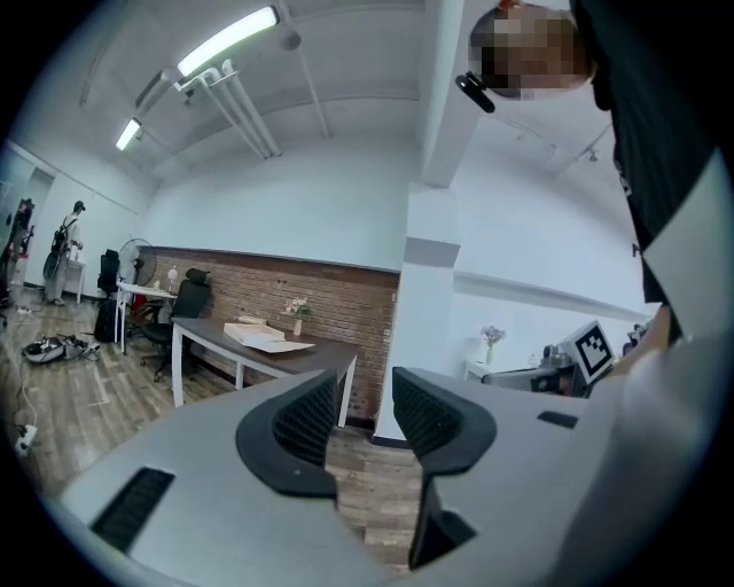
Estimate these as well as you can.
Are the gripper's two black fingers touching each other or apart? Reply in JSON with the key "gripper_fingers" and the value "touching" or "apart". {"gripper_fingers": "apart"}
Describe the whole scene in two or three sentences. A wide fisheye view shows an indoor room with white walls, a low brick section and a wood-look floor, with a gripper's black fingers in the foreground. A dark-topped table with white legs stands in the middle, with an office chair and a fan beyond it. People stand at the far left, and another person with a blurred face is close by at the upper right.
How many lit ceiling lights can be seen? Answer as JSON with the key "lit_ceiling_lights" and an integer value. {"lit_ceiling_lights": 2}
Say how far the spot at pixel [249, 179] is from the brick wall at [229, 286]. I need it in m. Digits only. 1.38
